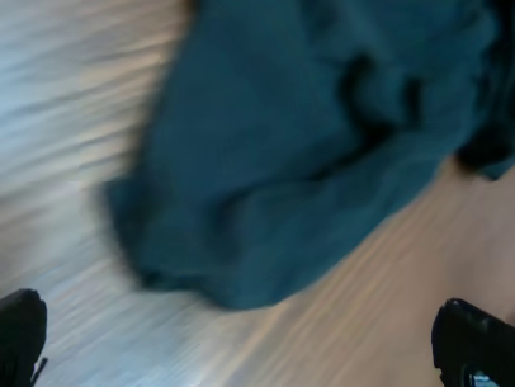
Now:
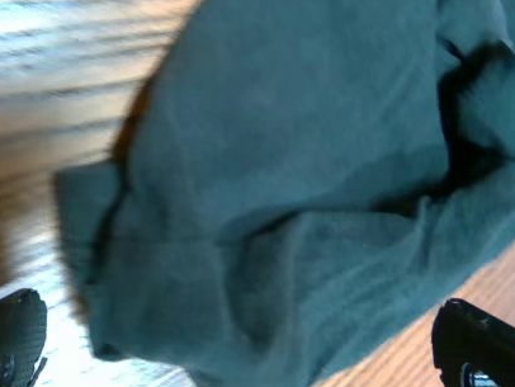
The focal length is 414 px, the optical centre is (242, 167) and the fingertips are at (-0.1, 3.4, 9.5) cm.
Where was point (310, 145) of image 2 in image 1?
[250, 145]
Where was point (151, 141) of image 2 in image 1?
[151, 161]
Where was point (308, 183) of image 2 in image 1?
[257, 170]
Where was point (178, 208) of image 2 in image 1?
[169, 200]
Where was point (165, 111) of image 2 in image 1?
[155, 142]
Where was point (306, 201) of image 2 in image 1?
[255, 182]
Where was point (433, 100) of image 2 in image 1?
[333, 101]
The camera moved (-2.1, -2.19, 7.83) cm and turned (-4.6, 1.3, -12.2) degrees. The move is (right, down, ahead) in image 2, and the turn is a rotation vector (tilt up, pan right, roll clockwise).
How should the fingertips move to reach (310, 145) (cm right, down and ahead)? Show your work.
Same point in image 1: (250, 145)
Lens distortion: small
Without the rotation = (250, 145) rotated by (4.6, -1.3, 12.2) degrees = (249, 113)
Disparity in x = 249 - 310 = -61 px
Pixels from centre = 249 - 242 = 7 px
Depth = (focal length × move right - pixels from centre × move ahead) / disparity = (414 × (-2.1) - 7 × 7.83) / (-61) = (-869.4 - 54.81) / (-61) = -924.21 / (-61) = 15.2 cm
Right of the camera = (x - centre x) × depth / focal length = (310 - 242) × 15.2 / 414 = 2.5 cm
Down from the camera = (y - centre y) × depth / focal length = (145 - 167) × 15.2 / 414 = -0.8 cm
Offset = (right, down, depth) - fingertips = (2.5, -0.8, 15.2) - (-0.1, 3.4, 9.5) = (2.6, -4.2, 5.7) cm
Between the fingers? no
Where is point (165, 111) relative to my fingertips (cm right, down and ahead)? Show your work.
Same point in image 1: (155, 142)
Lens distortion: small, but the parallax is too slight for a reliable depth
Depth by eye ≈ 11.9 cm
Right of the camera = (x - centre x) × depth / focal length = (165 - 242) × 11.9 / 414 = -2.2 cm
Down from the camera = (y - centre y) × depth / focal length = (111 - 167) × 11.9 / 414 = -1.6 cm
Offset = (right, down, depth) - fingertips = (-2.2, -1.6, 11.9) - (-0.1, 3.4, 9.5) = (-2.1, -5.0, 2.4) cm
Between the fingers? no
